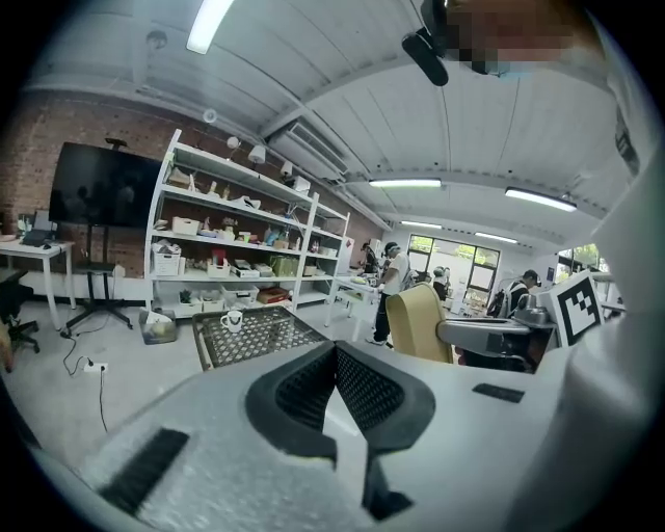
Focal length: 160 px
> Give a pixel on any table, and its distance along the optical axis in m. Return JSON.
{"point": [261, 336], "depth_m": 0.7}
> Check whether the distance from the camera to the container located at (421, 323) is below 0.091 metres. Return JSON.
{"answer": false}
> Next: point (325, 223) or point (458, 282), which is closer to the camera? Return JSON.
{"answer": "point (325, 223)"}
